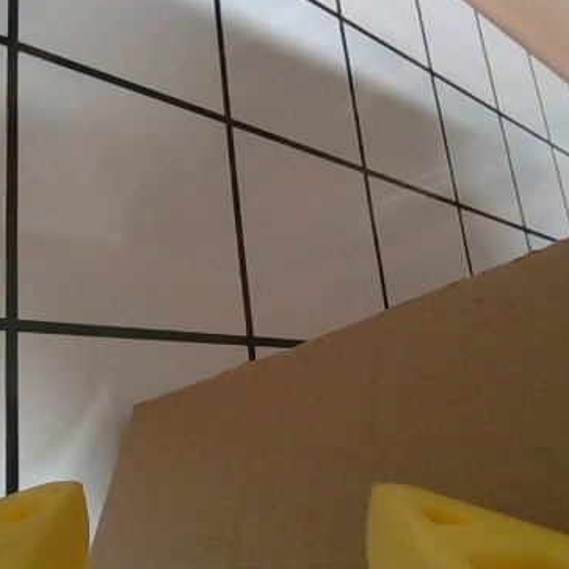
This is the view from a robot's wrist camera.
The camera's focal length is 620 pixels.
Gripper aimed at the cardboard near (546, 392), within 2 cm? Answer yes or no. No
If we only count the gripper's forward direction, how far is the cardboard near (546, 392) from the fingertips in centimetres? 1.2
